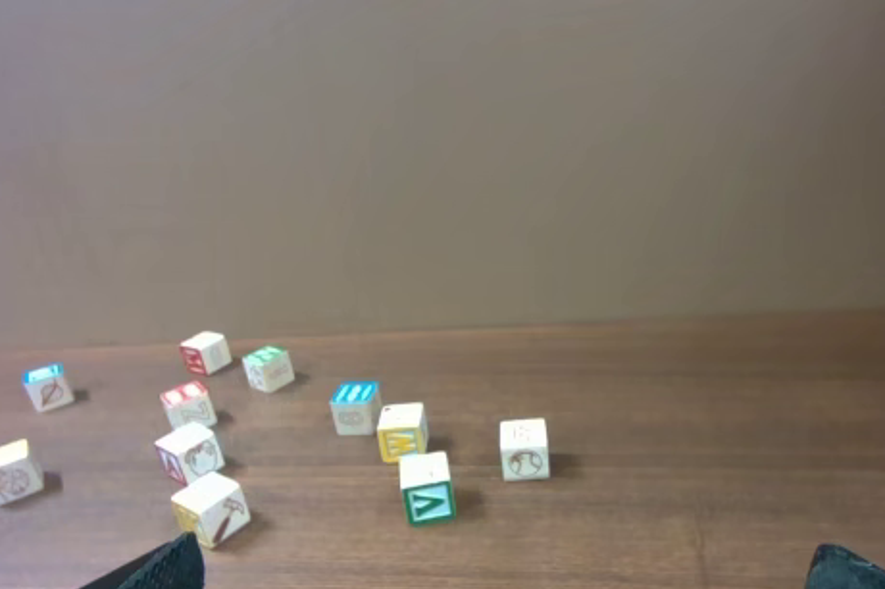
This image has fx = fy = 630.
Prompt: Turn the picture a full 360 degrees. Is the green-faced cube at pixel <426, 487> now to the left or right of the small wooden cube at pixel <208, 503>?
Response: right

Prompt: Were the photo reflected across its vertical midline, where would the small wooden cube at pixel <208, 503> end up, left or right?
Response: right

